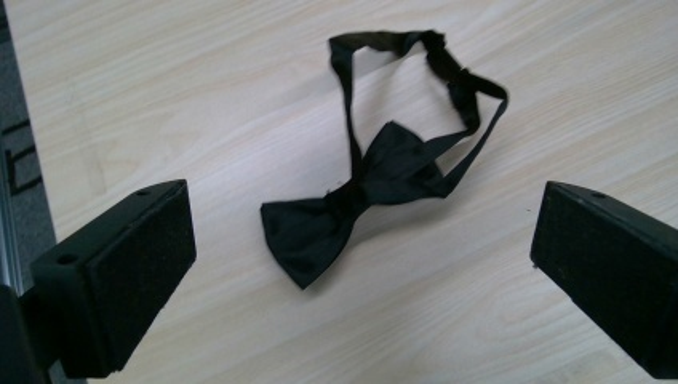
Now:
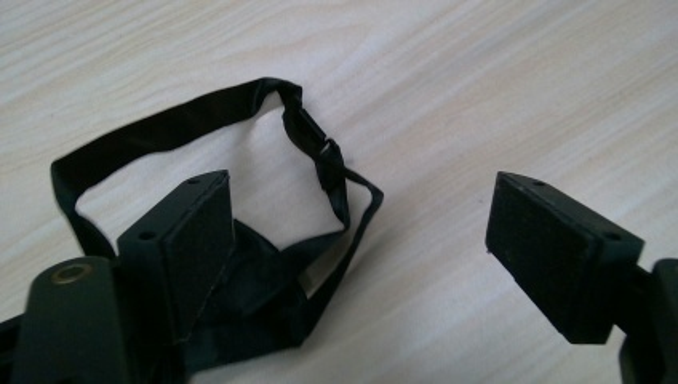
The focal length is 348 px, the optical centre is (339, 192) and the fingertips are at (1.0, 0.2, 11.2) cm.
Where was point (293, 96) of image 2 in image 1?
[438, 40]
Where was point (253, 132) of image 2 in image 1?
[401, 68]
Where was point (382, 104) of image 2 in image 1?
[500, 53]
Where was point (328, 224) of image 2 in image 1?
[459, 129]
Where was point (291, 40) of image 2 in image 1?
[431, 8]
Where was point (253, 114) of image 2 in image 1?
[402, 56]
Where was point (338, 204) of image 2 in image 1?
[468, 116]
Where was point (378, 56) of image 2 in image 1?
[497, 20]
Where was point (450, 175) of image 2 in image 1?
[551, 105]
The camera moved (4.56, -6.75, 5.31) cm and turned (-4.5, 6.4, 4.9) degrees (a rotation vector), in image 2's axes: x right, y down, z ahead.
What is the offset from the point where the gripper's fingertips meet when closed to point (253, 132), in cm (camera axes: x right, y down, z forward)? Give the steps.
In image 1: (401, 68)
Lens distortion: small
Without the rotation = (401, 68) rotated by (4.5, -6.4, -4.9) degrees = (351, 35)
Parallax in x = 351 - 253 = 98 px
Pixels from centre = 351 - 339 = 12 px
Depth = (focal length * move right - pixels from centre * move ahead) / parallax = (348 * 4.56 - 12 * 5.31) / 98 = (1586.88 - 63.72) / 98 = 1523.16 / 98 = 15.5 cm
Right of the camera = (x - centre x) * depth / focal length = (253 - 339) * 15.5 / 348 = -3.8 cm
Down from the camera = (y - centre y) * depth / focal length = (132 - 192) * 15.5 / 348 = -2.7 cm
Offset = (right, down, depth) - fingertips = (-3.8, -2.7, 15.5) - (1.0, 0.2, 11.2) = (-4.8, -2.9, 4.3) cm
Would closing now pinch that exact spot? no
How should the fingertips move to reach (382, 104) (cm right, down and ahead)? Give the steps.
In image 1: (500, 53)
Lens distortion: small
Without the rotation = (500, 53) rotated by (4.5, -6.4, -4.9) degrees = (447, 15)
Parallax in y = 15 - 104 = -89 px
Pixels from centre = 15 - 192 = -177 px
Depth = (focal length * move down - pixels from centre * move ahead) / parallax = (348 * (-6.75) - (-177) * 5.31) / (-89) = (-2349 - (-939.87)) / (-89) = -1409.13 / (-89) = 15.8 cm
Right of the camera = (x - centre x) * depth / focal length = (382 - 339) * 15.8 / 348 = 2.0 cm
Down from the camera = (y - centre y) * depth / focal length = (104 - 192) * 15.8 / 348 = -4.0 cm
Offset = (right, down, depth) - fingertips = (2.0, -4.0, 15.8) - (1.0, 0.2, 11.2) = (1.0, -4.2, 4.6) cm
Would closing now pinch that exact spot? no
